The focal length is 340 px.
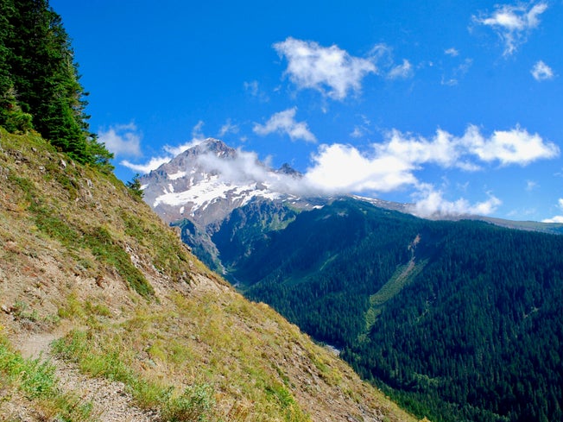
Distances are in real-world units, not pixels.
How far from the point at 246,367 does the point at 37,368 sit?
34.3 ft

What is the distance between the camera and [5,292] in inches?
451

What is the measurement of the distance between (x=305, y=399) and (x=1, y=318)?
14.5 meters

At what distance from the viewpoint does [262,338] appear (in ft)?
74.1

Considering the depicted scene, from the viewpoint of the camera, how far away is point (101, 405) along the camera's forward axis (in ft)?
25.5

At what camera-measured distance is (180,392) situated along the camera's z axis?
9.57 m

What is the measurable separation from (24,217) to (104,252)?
4391mm

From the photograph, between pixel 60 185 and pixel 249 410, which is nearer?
pixel 249 410

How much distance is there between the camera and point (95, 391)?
8.27 metres

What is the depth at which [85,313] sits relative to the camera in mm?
13462

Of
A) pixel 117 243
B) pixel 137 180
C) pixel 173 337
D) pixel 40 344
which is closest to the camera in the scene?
pixel 40 344

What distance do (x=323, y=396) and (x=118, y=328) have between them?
13105mm

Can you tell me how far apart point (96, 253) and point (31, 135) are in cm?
1430

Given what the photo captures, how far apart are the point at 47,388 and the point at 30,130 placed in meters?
27.3

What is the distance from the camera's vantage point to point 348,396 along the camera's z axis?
907 inches

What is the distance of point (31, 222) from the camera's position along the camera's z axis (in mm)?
18120

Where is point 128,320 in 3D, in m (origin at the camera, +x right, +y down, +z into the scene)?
(-6.62, 4.72, 14.55)

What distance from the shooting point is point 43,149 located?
84.8 ft

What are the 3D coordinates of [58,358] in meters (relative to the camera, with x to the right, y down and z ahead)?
(-6.26, 4.13, 9.42)

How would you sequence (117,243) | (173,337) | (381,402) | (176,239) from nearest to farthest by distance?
(173,337) → (117,243) → (381,402) → (176,239)

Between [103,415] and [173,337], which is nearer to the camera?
[103,415]

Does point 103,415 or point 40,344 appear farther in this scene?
point 40,344

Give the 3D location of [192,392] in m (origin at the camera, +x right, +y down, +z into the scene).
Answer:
(-2.37, 4.83, 9.04)
